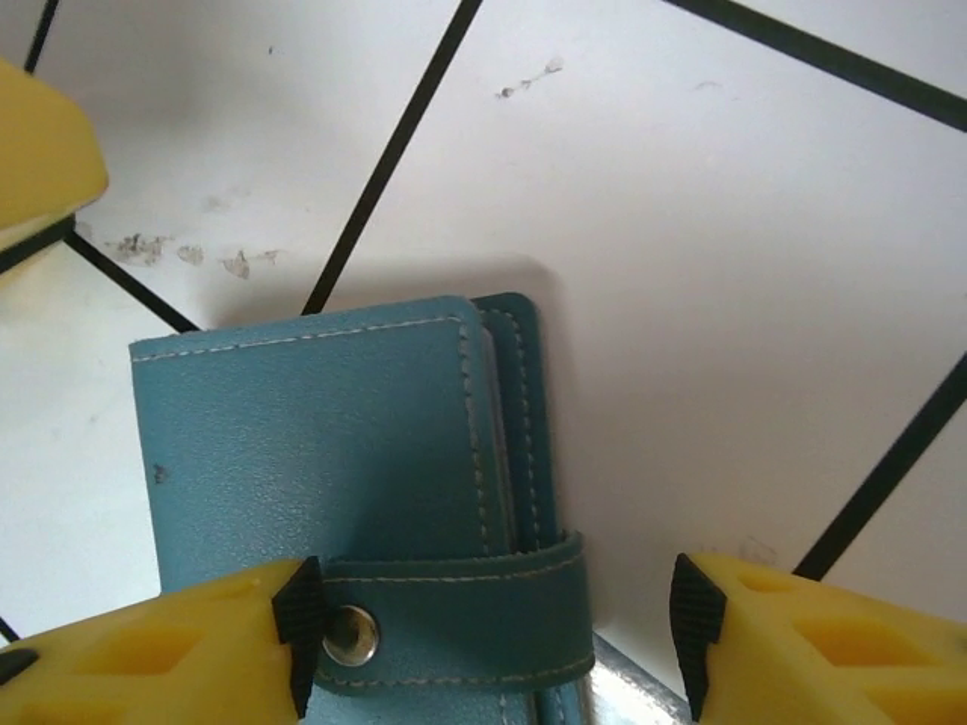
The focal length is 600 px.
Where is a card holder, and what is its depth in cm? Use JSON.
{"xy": [373, 438], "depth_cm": 9.4}
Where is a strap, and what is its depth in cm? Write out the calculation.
Position in the image: (499, 623)
Opposite edges: (443, 561), (458, 685)
Size in pixels = √((458 − 443)² + (685 − 561)²) = 125 px
Actual size ≈ 1.9 cm
Distance from the camera = focal length × actual size / size in pixels = 600 × 1.9 / 125 = 9.1 cm
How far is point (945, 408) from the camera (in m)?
0.087
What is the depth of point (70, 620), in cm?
14.9
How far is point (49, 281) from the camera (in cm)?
14.6
